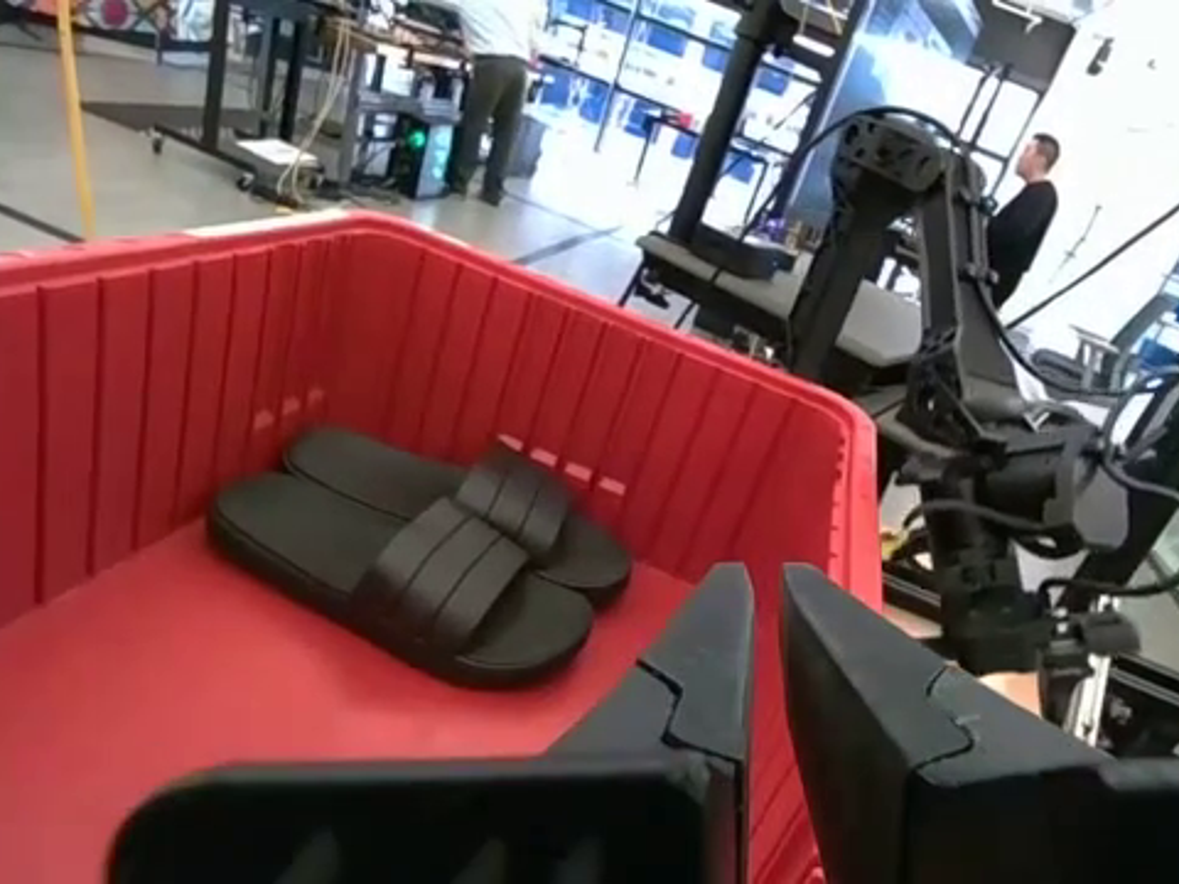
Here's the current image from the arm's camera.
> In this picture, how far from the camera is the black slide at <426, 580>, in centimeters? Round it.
50 cm
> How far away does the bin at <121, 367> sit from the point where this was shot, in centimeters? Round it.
43 cm
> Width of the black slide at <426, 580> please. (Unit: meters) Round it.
0.10 m
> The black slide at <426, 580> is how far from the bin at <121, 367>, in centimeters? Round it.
20 cm
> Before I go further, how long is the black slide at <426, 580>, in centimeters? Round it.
26 cm
